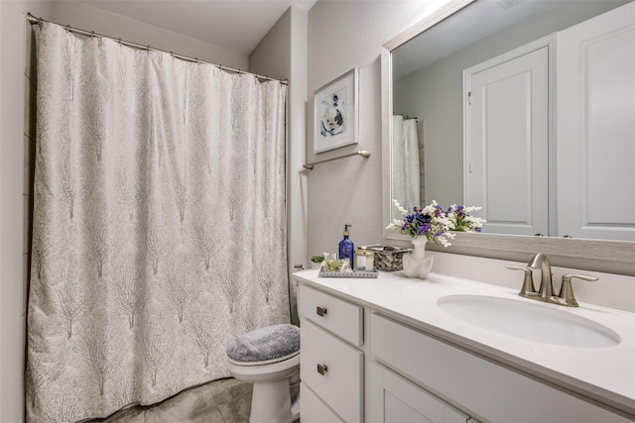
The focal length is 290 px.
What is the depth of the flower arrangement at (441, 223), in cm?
114.5
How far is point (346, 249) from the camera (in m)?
1.515
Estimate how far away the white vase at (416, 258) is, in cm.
115.8
